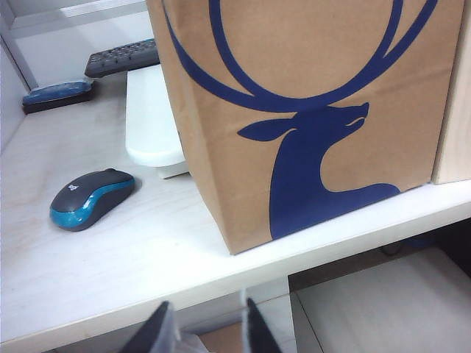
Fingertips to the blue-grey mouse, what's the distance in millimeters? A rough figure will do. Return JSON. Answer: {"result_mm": 290}
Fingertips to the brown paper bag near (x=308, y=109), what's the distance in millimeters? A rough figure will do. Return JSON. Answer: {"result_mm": 176}
